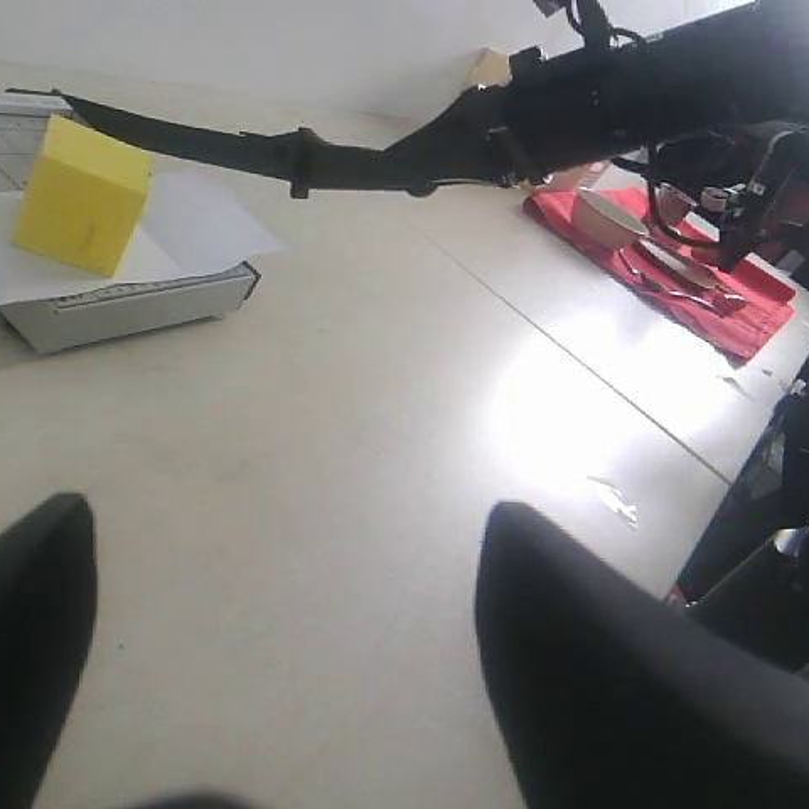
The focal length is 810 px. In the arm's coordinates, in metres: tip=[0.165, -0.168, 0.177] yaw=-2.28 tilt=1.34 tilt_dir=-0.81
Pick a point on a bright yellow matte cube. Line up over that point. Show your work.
Bright yellow matte cube: pixel (88, 189)
Going straight down, the gripper lands: below the picture
Offset right in the picture: about -0.062 m
Offset up in the picture: about 0.344 m
Picture right, in the arm's axes = (cos(yaw), sin(yaw)) = (cos(-2.28), sin(-2.28)) = (-0.651, -0.759)
Picture up, in the arm's axes = (-sin(yaw), cos(yaw)) = (0.759, -0.651)
Move = offset right * picture right + offset up * picture up = -0.062 * (-0.651, -0.759) + 0.344 * (0.759, -0.651) = (0.301, -0.177) m
New position = tip + move = (0.165, -0.168) + (0.301, -0.177) = (0.466, -0.345) m
Distance to move = sqrt(0.301^2 + (-0.177)^2) = 0.349 m
Lined up before the move (within 0.02 m)? 0.349 >= 0.02, so no
